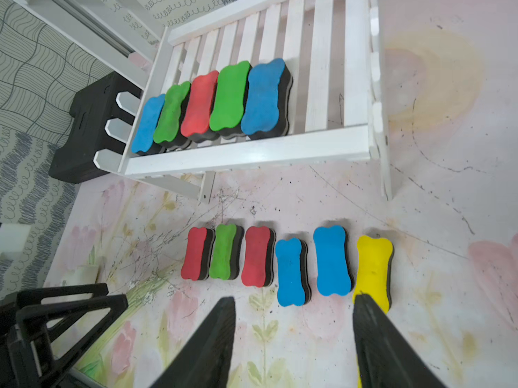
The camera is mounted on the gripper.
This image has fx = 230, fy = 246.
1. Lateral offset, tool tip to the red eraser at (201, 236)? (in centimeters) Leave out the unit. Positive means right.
-14.0
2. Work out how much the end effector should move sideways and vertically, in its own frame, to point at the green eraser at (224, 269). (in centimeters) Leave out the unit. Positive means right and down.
-9.4, 16.4
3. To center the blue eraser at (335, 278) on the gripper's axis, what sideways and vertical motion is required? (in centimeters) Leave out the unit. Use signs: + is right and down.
4.7, 12.4
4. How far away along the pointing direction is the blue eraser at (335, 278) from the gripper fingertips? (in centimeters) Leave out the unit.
12.2
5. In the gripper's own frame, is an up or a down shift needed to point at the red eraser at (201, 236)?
down
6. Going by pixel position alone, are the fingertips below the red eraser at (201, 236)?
yes
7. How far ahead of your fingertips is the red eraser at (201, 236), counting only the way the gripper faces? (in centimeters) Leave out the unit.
21.6
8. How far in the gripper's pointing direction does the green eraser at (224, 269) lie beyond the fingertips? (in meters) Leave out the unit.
0.170
